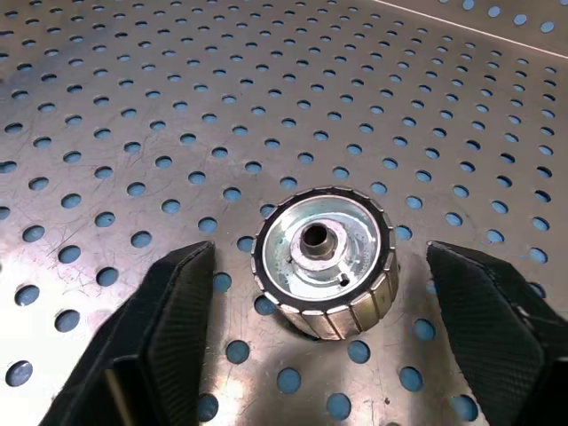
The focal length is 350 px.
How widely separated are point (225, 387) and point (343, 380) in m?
0.030

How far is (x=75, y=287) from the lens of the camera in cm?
10.0

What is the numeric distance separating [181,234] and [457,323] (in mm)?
83

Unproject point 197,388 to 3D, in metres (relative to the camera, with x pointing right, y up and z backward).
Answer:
(-0.020, -0.041, -0.083)

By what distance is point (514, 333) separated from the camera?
0.210 feet

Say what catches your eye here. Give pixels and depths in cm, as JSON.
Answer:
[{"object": "roller", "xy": [323, 261], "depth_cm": 8.6}]

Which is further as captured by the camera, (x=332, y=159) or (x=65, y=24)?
(x=65, y=24)

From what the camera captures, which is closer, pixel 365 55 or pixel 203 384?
pixel 203 384

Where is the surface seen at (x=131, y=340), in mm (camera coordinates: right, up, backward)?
(-26, -22, -61)

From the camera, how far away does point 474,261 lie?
8.1 cm

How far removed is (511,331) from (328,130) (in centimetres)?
10.1

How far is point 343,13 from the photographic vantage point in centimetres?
20.6

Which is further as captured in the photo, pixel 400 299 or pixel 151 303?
pixel 400 299

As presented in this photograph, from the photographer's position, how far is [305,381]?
3.58 inches

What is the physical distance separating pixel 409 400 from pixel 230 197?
0.082 m

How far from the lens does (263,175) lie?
0.423ft

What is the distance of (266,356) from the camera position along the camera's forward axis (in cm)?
9.3

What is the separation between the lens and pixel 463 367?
3.24 inches
